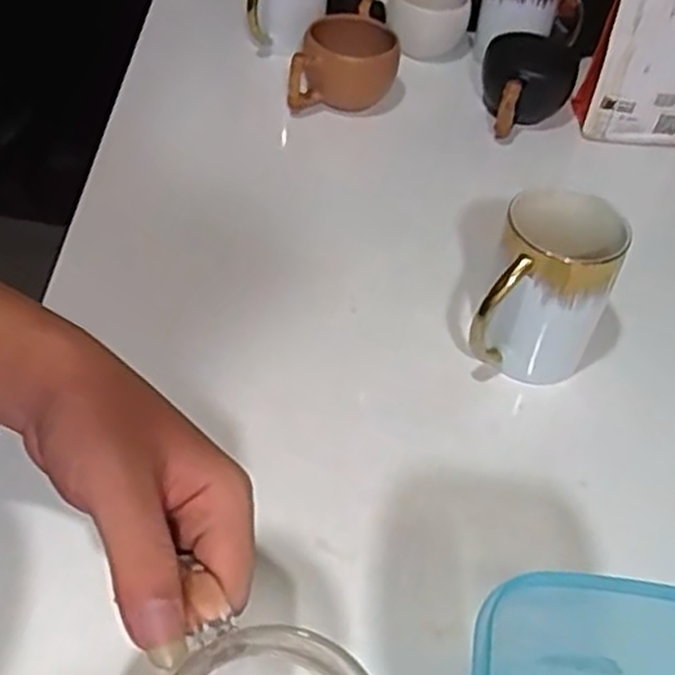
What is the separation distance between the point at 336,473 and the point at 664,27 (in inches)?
18.77

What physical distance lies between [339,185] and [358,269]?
101 millimetres

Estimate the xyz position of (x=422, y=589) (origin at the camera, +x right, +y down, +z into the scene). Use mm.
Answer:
(43, 125, 420)

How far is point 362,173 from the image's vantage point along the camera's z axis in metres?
0.683

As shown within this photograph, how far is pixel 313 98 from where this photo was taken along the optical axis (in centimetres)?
70.0

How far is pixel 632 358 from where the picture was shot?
707 millimetres

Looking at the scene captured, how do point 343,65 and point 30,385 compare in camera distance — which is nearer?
point 30,385

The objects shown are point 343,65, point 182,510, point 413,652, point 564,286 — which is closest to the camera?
point 182,510

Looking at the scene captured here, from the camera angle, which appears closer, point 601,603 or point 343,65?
point 601,603

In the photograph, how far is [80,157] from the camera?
1766 mm

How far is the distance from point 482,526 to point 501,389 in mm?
100

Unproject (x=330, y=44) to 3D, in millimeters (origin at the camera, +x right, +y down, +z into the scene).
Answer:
(-6, -240, 665)

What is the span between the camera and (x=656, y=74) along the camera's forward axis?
26.90 inches

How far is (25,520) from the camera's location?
43.0 cm

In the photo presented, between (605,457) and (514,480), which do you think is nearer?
(514,480)

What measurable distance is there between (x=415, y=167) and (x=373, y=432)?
282mm

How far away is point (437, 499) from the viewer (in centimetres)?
45.8

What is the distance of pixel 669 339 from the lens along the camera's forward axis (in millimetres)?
694

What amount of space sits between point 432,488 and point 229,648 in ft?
0.663

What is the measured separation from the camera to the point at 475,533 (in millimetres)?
441

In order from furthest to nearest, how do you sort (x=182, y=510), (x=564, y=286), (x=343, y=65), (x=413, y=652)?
(x=343, y=65)
(x=564, y=286)
(x=413, y=652)
(x=182, y=510)

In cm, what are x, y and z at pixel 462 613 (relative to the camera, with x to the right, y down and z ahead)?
(6.1, 13.4, 41.0)

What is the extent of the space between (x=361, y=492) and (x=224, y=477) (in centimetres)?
15.6
